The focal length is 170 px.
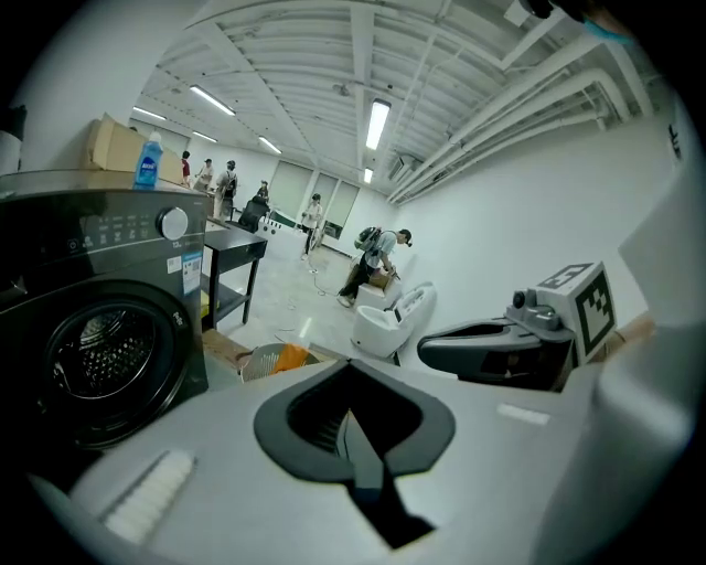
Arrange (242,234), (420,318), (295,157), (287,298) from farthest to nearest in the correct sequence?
1. (295,157)
2. (287,298)
3. (420,318)
4. (242,234)

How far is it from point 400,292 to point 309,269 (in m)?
1.888

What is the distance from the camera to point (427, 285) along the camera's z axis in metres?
1.733

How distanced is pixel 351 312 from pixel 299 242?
189.7 centimetres

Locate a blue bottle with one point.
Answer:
[147,164]

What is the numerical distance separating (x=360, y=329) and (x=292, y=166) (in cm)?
485.0

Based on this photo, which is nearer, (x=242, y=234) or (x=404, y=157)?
(x=242, y=234)

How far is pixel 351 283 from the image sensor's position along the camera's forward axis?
8.944 ft

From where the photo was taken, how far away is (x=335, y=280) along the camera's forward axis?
3.467m

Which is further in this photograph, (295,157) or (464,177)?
(295,157)

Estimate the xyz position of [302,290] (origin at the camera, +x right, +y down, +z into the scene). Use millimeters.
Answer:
(-714, 163, 2508)

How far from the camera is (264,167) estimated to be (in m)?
4.134

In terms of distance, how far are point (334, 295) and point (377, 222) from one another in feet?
9.164

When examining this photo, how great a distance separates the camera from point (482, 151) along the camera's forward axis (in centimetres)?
121.2

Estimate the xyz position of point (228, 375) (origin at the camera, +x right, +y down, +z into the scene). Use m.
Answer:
(-0.630, 0.502, 0.689)

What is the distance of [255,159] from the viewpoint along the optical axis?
158.93 inches

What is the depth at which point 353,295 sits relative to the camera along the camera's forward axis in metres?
2.797

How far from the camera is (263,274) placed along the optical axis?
2.434m
